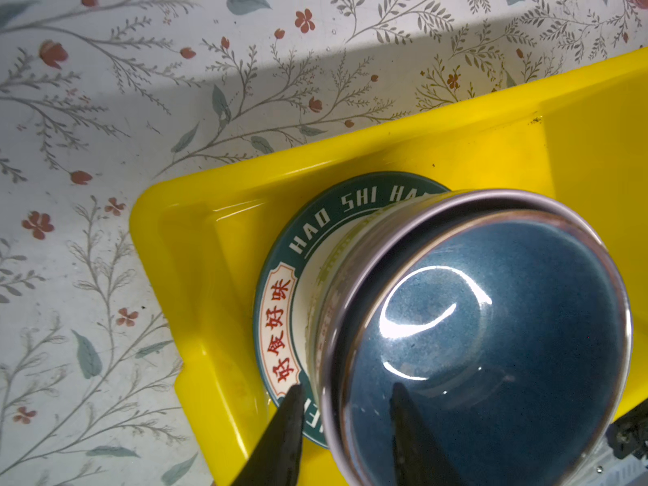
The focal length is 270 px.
Q1. From this vantage point, how far off is the blue bowl near 481,336?
A1. The estimated depth of the blue bowl near 481,336 from the camera is 6.6 inches.

Q2. Hey, which is nearer the camera, point 171,328 or point 277,88?
A2. Between point 171,328 and point 277,88, the lens is nearest to point 171,328.

Q3. What's the depth to point 519,141?
A3. The distance between the lens and point 519,141 is 10.3 inches.

Q4. Which one is closer to the lens, point 178,278 or point 282,51, in this image?
A4. Between point 282,51 and point 178,278, the nearer to the camera turns out to be point 178,278.

Q5. Not the pixel distance, the real one: how far is point 282,51 from the blue bowl near 481,336?
A5. Straight-line distance, point 282,51 to the blue bowl near 481,336: 9.6 inches.

